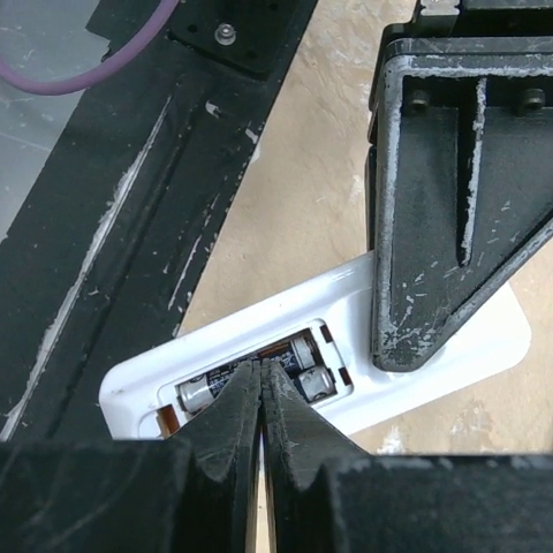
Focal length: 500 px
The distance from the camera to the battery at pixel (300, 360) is 6.0 inches.
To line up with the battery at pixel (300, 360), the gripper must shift right.
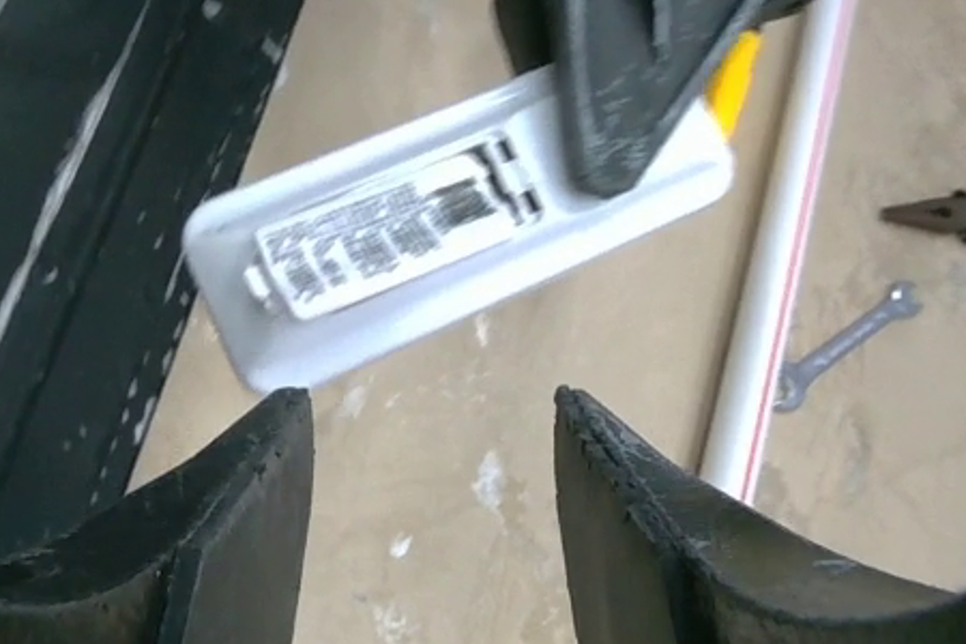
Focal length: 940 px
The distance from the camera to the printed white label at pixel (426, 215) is 8.3 inches.
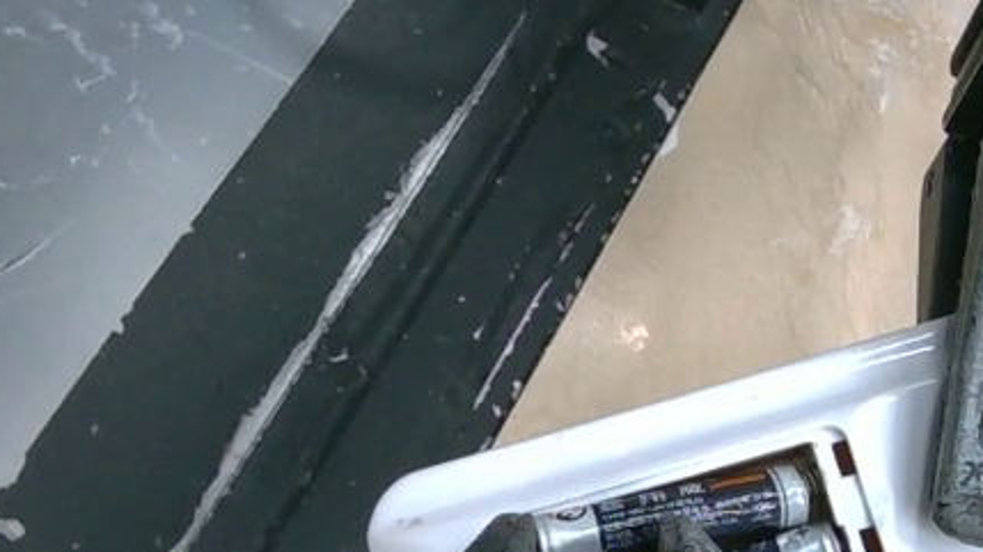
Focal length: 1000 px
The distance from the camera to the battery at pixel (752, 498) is 5.9 inches.
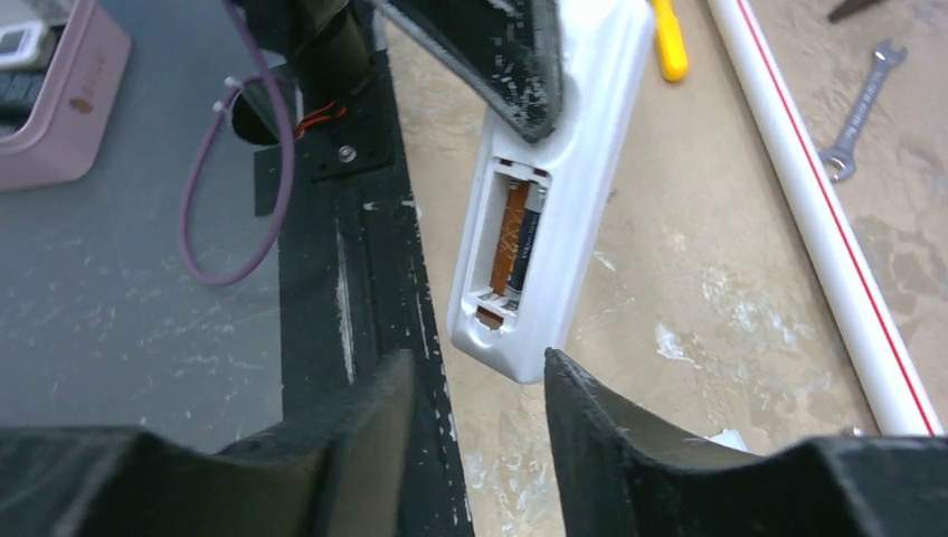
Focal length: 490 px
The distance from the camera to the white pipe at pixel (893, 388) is 9.8 inches.
